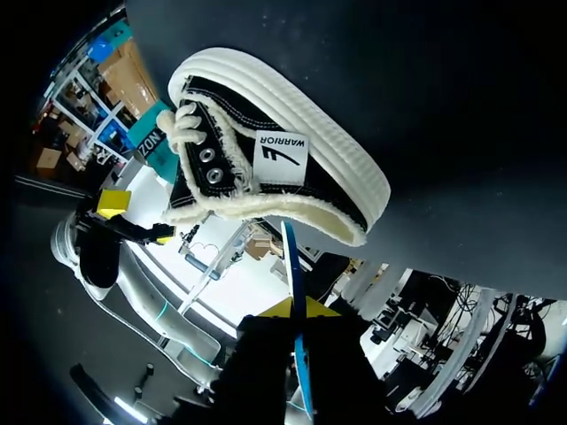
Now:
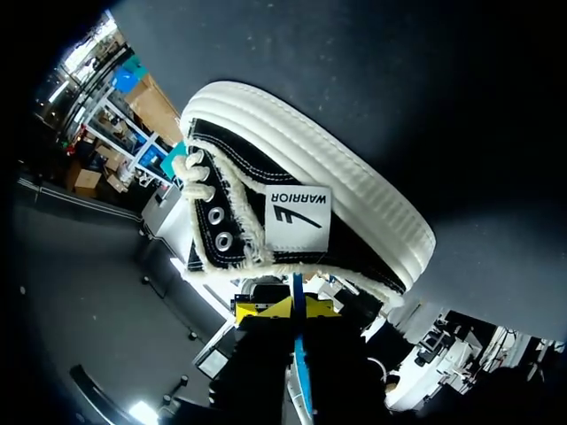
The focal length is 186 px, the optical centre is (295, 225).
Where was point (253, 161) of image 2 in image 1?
[245, 112]
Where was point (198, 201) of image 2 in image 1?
[188, 144]
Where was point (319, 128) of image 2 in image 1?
[301, 93]
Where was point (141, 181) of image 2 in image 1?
[98, 159]
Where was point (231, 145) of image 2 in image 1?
[226, 98]
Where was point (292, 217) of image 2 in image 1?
[277, 155]
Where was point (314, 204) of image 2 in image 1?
[295, 146]
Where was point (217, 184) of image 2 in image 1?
[209, 130]
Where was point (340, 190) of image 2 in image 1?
[316, 139]
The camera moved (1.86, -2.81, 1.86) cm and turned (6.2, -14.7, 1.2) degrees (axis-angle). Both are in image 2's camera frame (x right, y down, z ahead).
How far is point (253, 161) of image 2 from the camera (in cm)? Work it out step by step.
Match in image 1: (245, 112)
Lens distortion: too large to triangulate
Depth by eye ≈ 10.4 cm
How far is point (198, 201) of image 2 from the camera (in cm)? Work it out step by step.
Match in image 1: (188, 144)
Lens distortion: too large to triangulate
Depth by eye ≈ 11.5 cm
